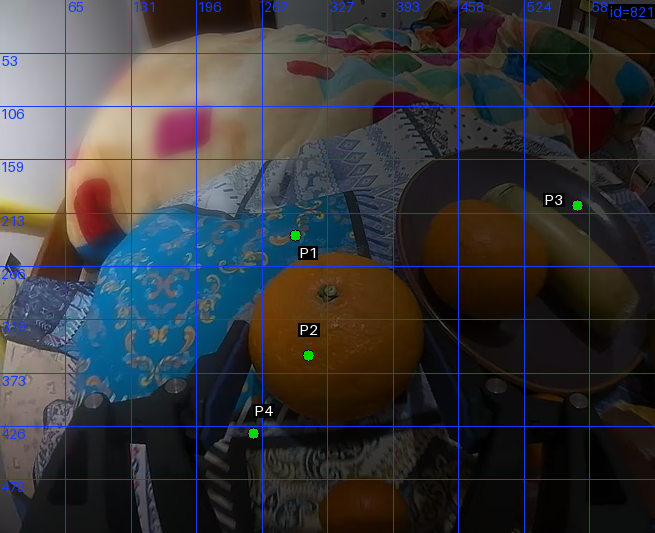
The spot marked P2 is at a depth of 9 cm.
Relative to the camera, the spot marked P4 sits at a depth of 13 cm.
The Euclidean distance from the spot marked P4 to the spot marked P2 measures 7 cm.
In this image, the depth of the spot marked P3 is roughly 17 cm.
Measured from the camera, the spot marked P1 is 19 cm away.
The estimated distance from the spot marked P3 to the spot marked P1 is 22 cm.
